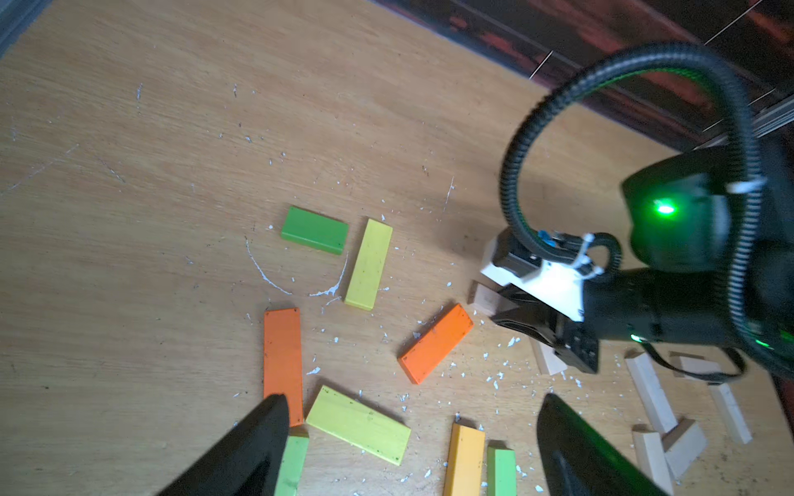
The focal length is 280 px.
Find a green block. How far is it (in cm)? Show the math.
Location: (310, 230)
Edge pixels: (285, 221), (345, 241)
Apparent span = sqrt((345 - 285)^2 + (241 - 221)^2) = 63 px
Physical span: about 6.0 cm
Distance from the camera = focal length * physical span / apparent span = 280 * 6.0 / 63 = 26.7 cm
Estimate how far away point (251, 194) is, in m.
0.280
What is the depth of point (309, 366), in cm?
25.0
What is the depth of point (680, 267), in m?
0.172
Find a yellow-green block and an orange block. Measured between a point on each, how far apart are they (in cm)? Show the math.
Yellow-green block: pixel (340, 416), depth: about 23.3 cm
Orange block: pixel (442, 338), depth: about 28.8 cm
Difference across the image: about 10.3 cm
Depth difference = 28.8 - 23.3 = 5.5 cm
Straight-line distance = sqrt(difference across the image^2 + depth difference^2) = sqrt(10.3^2 + 5.5^2) = 11.7 cm
